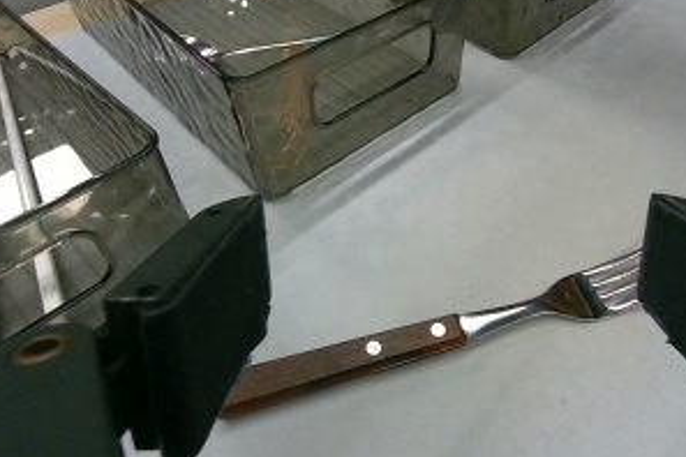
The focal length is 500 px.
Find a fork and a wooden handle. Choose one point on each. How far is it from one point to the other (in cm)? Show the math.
Fork: at (594, 294), depth ≈ 22.3 cm
Wooden handle: at (287, 377), depth ≈ 18.7 cm
Difference in the image plane ≈ 13.0 cm
Depth difference = 22.3 − 18.7 = 3.6 cm
Total distance = √(difference in the image plane² + depth difference²) = √(13.0² + 3.6²) = 13.5 cm
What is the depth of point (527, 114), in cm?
31.3
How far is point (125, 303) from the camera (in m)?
0.063
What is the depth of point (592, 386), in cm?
19.6
